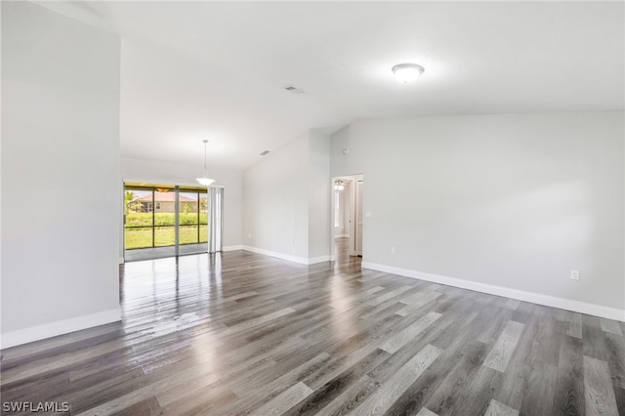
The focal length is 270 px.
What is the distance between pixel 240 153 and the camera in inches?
283

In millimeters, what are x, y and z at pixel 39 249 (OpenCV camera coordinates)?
(-2731, 415, 2699)

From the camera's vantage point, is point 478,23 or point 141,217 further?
point 141,217

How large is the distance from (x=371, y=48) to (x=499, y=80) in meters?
1.52

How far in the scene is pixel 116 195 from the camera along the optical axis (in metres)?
3.18

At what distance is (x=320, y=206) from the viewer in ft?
21.7

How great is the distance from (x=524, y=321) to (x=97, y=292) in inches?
196

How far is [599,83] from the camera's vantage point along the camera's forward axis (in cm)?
277

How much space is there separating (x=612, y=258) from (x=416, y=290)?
2.40 metres

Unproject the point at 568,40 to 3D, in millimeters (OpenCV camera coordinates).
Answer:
(2047, -1337, 2154)

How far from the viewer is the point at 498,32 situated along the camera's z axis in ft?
7.14

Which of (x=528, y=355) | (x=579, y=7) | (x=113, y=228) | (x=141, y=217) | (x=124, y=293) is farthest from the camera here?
(x=141, y=217)

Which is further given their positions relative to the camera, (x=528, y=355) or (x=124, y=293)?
(x=124, y=293)

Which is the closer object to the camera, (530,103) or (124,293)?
(530,103)

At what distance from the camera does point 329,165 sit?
6770 millimetres

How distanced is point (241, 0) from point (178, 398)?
3.08 meters

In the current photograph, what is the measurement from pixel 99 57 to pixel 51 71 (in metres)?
0.49

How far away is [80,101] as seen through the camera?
2928 mm

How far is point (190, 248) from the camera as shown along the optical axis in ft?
29.2

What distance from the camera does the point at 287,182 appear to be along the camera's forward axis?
695cm

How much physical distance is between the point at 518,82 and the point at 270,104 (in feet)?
12.0

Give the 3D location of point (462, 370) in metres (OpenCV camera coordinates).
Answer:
(1.24, 1.35, 2.24)

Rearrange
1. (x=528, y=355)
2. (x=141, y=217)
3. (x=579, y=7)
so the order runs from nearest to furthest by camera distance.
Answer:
1. (x=579, y=7)
2. (x=528, y=355)
3. (x=141, y=217)
